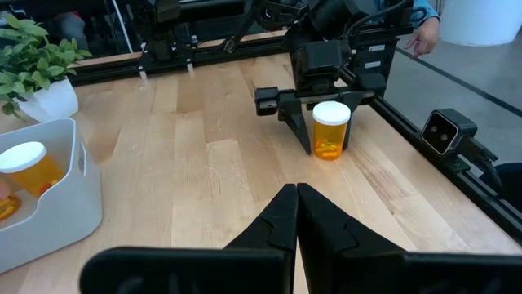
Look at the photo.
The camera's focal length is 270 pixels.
<question>The bottle at (331, 130) width? A rough figure will do. Say it as you would aloud.</question>
<answer>Forty millimetres</answer>
<question>The length of the bottle at (331, 130) is what? A rough figure will do. Say it as you would aloud.</question>
<answer>Seventy-five millimetres</answer>
<question>What's the depth of the basket at (81, 196) in this frame? A rough figure will do. Say it as you would aloud.</question>
<answer>Two hundred sixty-four millimetres</answer>
